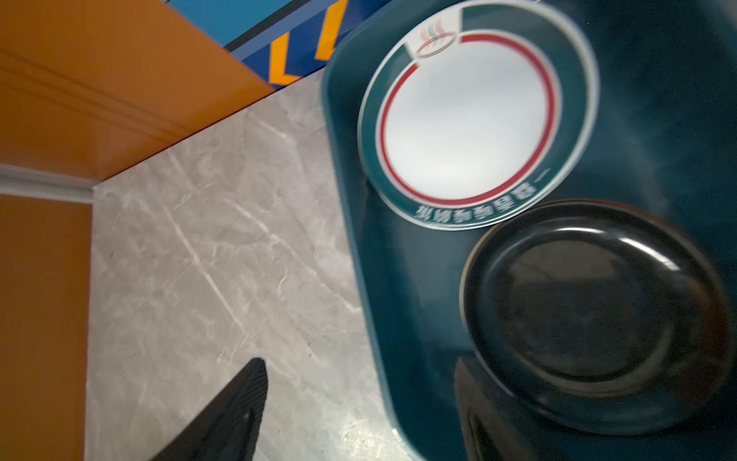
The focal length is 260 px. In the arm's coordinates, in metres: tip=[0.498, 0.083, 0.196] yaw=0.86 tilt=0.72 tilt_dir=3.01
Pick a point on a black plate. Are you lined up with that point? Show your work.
Black plate: at (595, 311)
Going straight down, the gripper lands at: (440, 303)
Gap right in the picture ≈ 0.112 m
Gap up in the picture ≈ 0.005 m (measured in the arm's xy plane; from this camera angle, the point appears below the landing spot)
Picture right, in the arm's axes = (cos(yaw), sin(yaw)) = (cos(0.86), sin(0.86)) = (0.652, 0.758)
Picture up, in the arm's axes = (-sin(yaw), cos(yaw)) = (-0.758, 0.652)
Move = gap right * picture right + gap up * picture up = 0.112 * (0.652, 0.758) + 0.005 * (-0.758, 0.652) = (0.069, 0.088) m
New position = tip + move = (0.498, 0.083) + (0.069, 0.088) = (0.567, 0.171) m
Distance to move = sqrt(0.069^2 + 0.088^2) = 0.112 m
Lined up (within 0.02 m)? 0.112 >= 0.02, so no
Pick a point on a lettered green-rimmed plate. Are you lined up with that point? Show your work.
Lettered green-rimmed plate: at (477, 117)
Going straight down, the gripper lands at: (440, 303)
Gap right in the picture ≈ 0.040 m
Gap up in the picture ≈ 0.154 m
Picture right, in the arm's axes = (cos(yaw), sin(yaw)) = (cos(0.86), sin(0.86)) = (0.652, 0.758)
Picture up, in the arm's axes = (-sin(yaw), cos(yaw)) = (-0.758, 0.652)
Move = gap right * picture right + gap up * picture up = 0.040 * (0.652, 0.758) + 0.154 * (-0.758, 0.652) = (-0.091, 0.131) m
New position = tip + move = (0.498, 0.083) + (-0.091, 0.131) = (0.407, 0.214) m
Distance to move = sqrt((-0.091)^2 + 0.131^2) = 0.160 m
Lined up (within 0.02 m)? 0.160 >= 0.02, so no
